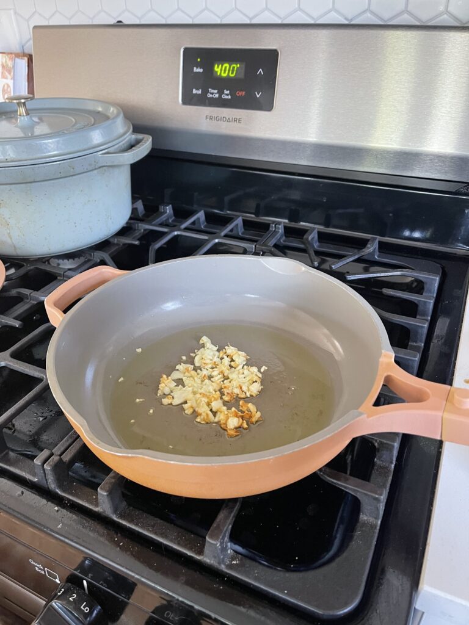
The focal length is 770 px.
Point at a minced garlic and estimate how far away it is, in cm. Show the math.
Pixel: (215, 387)
Edges: (162, 375), (255, 396)
Apparent size = sqrt((255 - 162)**2 + (396 - 375)**2) = 95 px
Physical size ~ 7.6 cm
Depth = focal length * physical size / apparent size = 770 * 7.6 / 95 = 61.6 cm
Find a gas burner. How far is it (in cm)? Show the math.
Pixel: (66, 262)
Edges: (47, 262), (85, 259)
Apparent size = sqrt((85 - 47)**2 + (262 - 259)**2) = 38 px
Physical size ~ 4.1 cm
Depth = focal length * physical size / apparent size = 770 * 4.1 / 38 = 83.1 cm
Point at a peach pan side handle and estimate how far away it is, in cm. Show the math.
Pixel: (77, 290)
Edges: (46, 311), (113, 267)
Apparent size = sqrt((113 - 46)**2 + (311 - 267)**2) = 80 px
Physical size ~ 6.8 cm
Depth = focal length * physical size / apparent size = 770 * 6.8 / 80 = 65.5 cm
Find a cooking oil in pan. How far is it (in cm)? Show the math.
Pixel: (276, 400)
Edges: (109, 406), (331, 382)
Apparent size = sqrt((331 - 109)**2 + (406 - 382)**2) = 223 px
Physical size ~ 17.7 cm
Depth = focal length * physical size / apparent size = 770 * 17.7 / 223 = 61.1 cm
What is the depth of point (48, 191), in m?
0.716
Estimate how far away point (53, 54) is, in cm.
92.1
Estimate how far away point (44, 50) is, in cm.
92.7
